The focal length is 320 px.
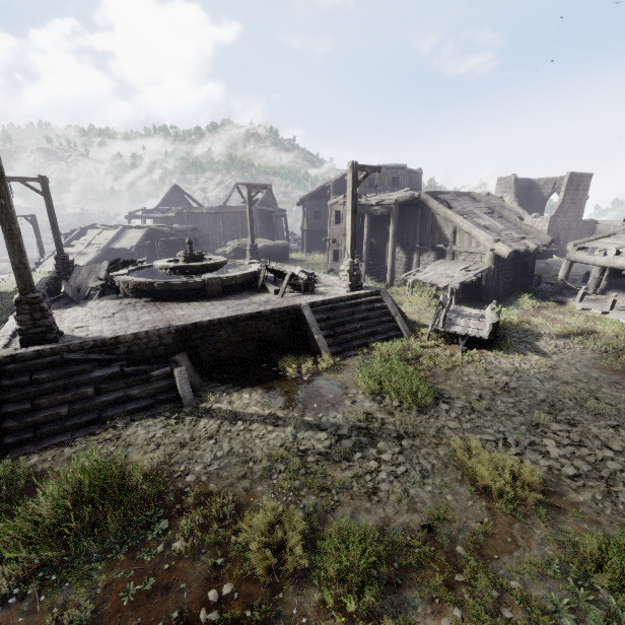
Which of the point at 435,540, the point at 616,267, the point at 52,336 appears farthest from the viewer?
the point at 616,267

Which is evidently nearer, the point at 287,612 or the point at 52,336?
the point at 287,612

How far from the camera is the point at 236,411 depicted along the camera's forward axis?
7779mm

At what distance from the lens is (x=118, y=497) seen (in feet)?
16.8

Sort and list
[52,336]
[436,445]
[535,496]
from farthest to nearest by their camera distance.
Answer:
[52,336] > [436,445] > [535,496]

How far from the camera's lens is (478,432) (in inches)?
274

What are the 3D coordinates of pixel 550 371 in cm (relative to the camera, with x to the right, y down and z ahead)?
(700, 175, 959)

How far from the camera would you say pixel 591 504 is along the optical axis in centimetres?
522

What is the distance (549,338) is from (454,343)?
3664 millimetres

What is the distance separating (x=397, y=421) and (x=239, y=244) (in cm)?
2734

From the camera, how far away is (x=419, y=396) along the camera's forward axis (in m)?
8.06

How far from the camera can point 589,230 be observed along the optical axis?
37201 millimetres

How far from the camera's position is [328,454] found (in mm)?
6367

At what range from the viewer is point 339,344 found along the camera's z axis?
11.0 meters

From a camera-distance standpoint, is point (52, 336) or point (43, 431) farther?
point (52, 336)

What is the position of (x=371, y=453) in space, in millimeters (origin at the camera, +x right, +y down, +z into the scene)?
(1169, 2770, 6385)

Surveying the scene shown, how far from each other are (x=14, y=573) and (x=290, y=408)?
5105 mm

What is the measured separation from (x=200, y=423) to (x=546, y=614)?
6.44 m

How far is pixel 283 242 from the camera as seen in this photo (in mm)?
32047

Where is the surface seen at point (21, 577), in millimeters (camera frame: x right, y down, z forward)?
(-3768, 3437, 4151)

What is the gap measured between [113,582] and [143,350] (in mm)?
5468

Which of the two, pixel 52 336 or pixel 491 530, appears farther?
pixel 52 336

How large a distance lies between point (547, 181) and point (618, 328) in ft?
102
